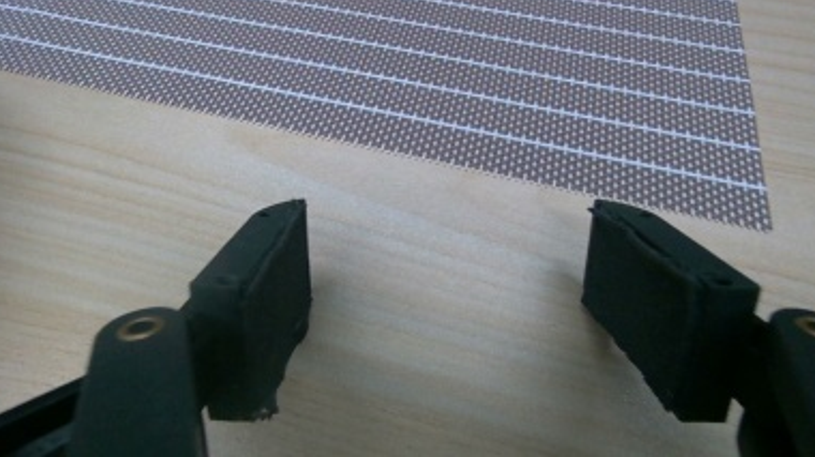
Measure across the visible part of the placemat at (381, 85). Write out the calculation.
Real size ≈ 20.3 cm
Edges: (76, 85), (749, 85)
Size in pixels = 749 - 76 = 673 px
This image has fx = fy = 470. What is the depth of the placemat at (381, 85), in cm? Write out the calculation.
Distance from the camera = focal length × real size / size in pixels = 470 × 20.3 / 673 = 14.2 cm
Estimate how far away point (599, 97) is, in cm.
13.6
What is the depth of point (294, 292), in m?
0.082
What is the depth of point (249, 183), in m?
0.123
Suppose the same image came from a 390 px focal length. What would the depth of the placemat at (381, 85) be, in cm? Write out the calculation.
Distance from the camera = focal length × real size / size in pixels = 390 × 20.3 / 673 = 11.8 cm
